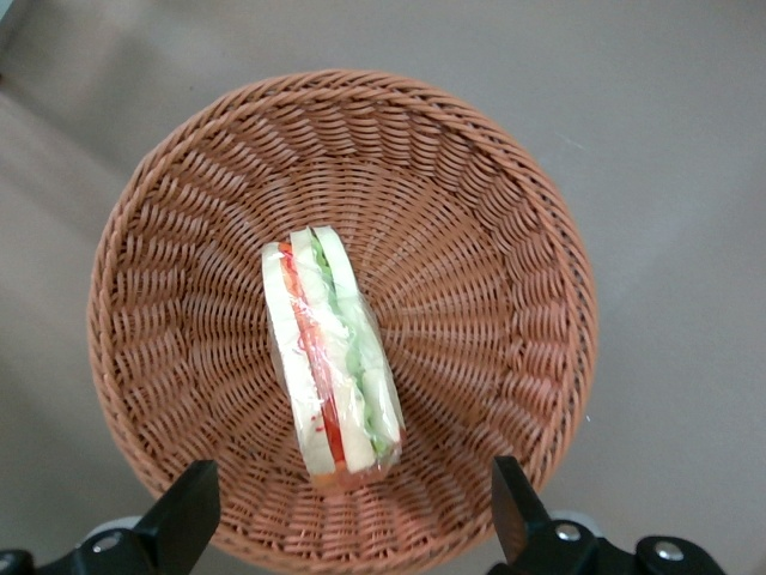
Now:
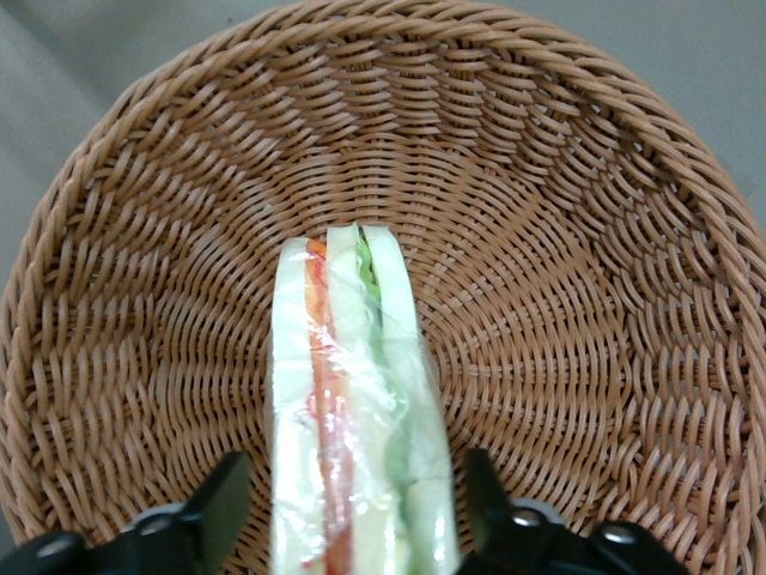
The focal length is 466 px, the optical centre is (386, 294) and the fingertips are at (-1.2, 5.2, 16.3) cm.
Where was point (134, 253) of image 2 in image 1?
[161, 271]
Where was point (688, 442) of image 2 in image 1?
[544, 333]
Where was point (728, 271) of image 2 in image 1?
[542, 223]
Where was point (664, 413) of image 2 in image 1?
[531, 318]
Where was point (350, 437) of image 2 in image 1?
[325, 355]
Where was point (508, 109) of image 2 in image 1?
[396, 133]
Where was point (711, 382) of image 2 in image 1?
[550, 293]
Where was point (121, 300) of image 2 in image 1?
[159, 305]
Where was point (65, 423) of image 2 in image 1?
[142, 391]
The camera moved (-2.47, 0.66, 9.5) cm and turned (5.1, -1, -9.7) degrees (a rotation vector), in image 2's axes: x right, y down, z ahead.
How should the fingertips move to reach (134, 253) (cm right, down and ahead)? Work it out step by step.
Match in image 1: (161, 271)
Lens distortion: small
With the camera's turn undone = (161, 271) rotated by (-5.1, 1, 9.7) degrees = (175, 276)
Parallax in x = 175 - 134 = 41 px
Pixels from centre = 175 - 386 = -211 px
Depth = (focal length × move right - pixels from centre × move ahead) / parallax = (466 × (-2.47) - (-211) × 9.5) / 41 = (-1151.02 - (-2004.5)) / 41 = 853.48 / 41 = 20.8 cm
Right of the camera = (x - centre x) × depth / focal length = (134 - 386) × 20.8 / 466 = -11.2 cm
Down from the camera = (y - centre y) × depth / focal length = (253 - 294) × 20.8 / 466 = -1.8 cm
Offset = (right, down, depth) - fingertips = (-11.2, -1.8, 20.8) - (-1.2, 5.2, 16.3) = (-10.0, -7.0, 4.5) cm
Would closing now pinch that exact spot? no
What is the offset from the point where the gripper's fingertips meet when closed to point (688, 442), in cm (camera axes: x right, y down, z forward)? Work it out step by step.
Match in image 1: (544, 333)
Lens distortion: small
With the camera's turn undone = (544, 333) rotated by (-5.1, 1, 9.7) degrees = (543, 403)
Parallax in x = 543 - 688 = -145 px
Pixels from centre = 543 - 386 = 157 px
Depth = (focal length × move right - pixels from centre × move ahead) / parallax = (466 × (-2.47) - 157 × 9.5) / (-145) = (-1151.02 - 1491.5) / (-145) = -2642.52 / (-145) = 18.2 cm
Right of the camera = (x - centre x) × depth / focal length = (688 - 386) × 18.2 / 466 = 11.8 cm
Down from the camera = (y - centre y) × depth / focal length = (442 - 294) × 18.2 / 466 = 5.8 cm
Offset = (right, down, depth) - fingertips = (11.8, 5.8, 18.2) - (-1.2, 5.2, 16.3) = (13.0, 0.6, 1.9) cm
Would closing now pinch that exact spot? no
